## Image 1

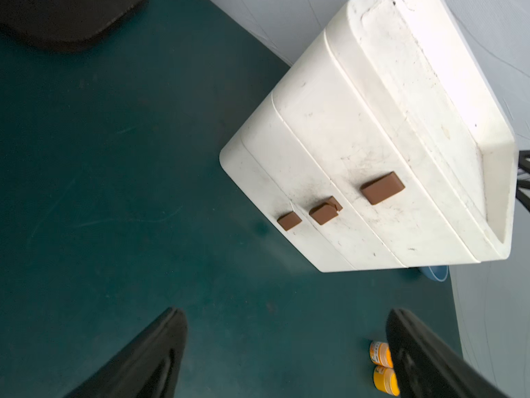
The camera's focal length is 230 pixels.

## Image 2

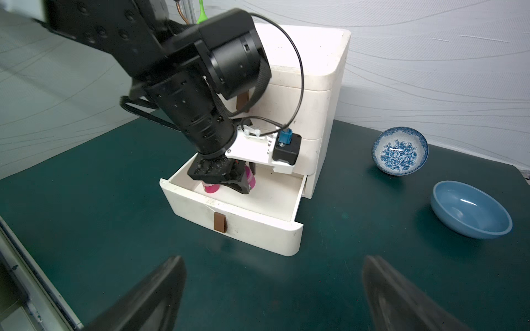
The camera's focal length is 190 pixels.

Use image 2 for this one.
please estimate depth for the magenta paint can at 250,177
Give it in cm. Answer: 32.8 cm
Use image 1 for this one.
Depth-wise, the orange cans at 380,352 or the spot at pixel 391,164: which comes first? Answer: the spot at pixel 391,164
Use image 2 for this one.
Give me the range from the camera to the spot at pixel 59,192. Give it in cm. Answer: 42.3 cm
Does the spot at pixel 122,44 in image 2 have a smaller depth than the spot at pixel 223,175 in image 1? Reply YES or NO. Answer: YES
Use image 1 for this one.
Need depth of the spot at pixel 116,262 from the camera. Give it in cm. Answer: 26.6 cm
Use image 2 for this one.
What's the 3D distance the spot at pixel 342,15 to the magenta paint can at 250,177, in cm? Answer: 53.1 cm
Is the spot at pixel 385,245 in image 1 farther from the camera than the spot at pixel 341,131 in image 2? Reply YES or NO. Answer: NO
